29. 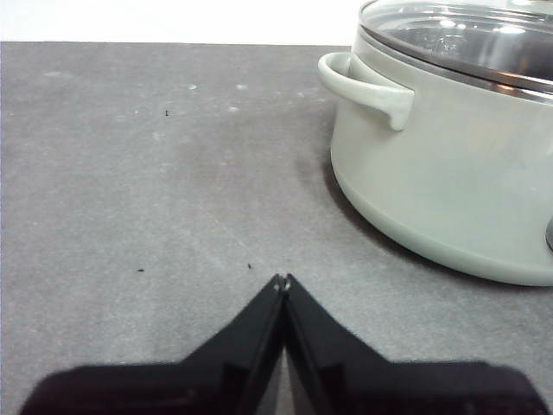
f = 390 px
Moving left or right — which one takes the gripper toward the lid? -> right
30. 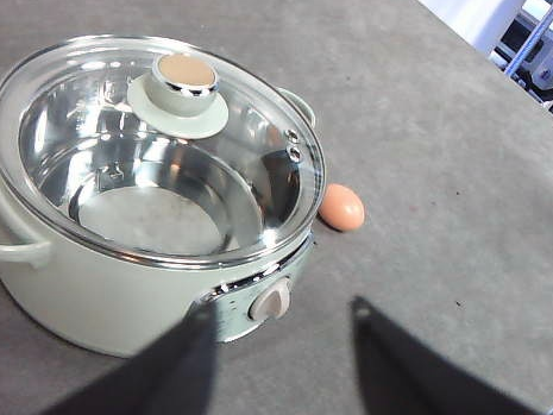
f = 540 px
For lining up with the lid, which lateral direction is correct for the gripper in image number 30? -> left
